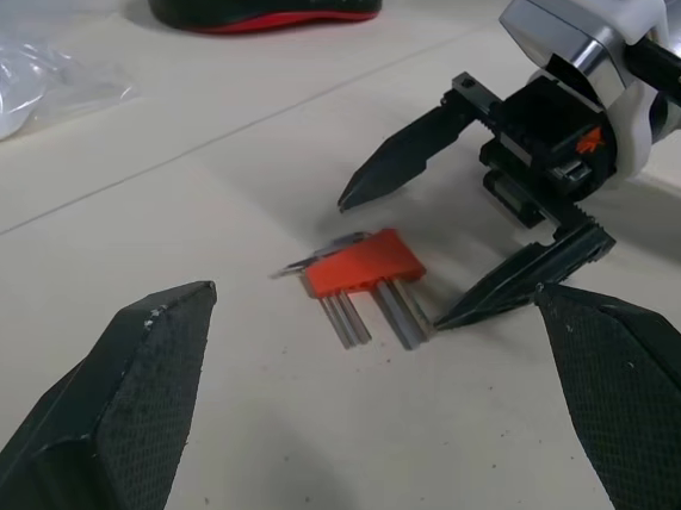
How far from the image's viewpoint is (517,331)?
18.9 cm

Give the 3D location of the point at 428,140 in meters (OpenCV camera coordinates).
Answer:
(0.043, -0.056, 0.231)

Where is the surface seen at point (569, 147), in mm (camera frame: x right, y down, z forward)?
(87, -41, 181)

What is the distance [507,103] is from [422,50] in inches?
9.94

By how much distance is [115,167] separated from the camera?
10.32 inches

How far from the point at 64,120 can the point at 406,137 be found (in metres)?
0.222

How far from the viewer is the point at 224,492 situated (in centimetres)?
13.6

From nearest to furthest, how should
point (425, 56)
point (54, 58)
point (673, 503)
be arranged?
point (673, 503)
point (54, 58)
point (425, 56)

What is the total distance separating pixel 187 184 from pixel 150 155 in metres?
0.040

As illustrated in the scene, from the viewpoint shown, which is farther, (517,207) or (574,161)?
(517,207)

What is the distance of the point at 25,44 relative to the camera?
287 mm

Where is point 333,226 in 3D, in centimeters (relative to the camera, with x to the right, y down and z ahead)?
(-0.3, -1.3, 23.2)

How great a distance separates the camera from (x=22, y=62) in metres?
0.288

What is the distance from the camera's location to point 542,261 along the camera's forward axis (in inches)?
7.12

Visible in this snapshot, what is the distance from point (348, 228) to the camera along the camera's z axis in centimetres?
23.2

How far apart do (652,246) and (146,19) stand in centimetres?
46.2

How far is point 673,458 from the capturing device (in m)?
0.063

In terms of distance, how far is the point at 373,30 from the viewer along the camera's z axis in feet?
1.514

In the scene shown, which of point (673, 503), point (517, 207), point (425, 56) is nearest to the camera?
point (673, 503)

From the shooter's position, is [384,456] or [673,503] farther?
[384,456]

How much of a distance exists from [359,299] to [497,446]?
77mm

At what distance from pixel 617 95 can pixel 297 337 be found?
142 mm
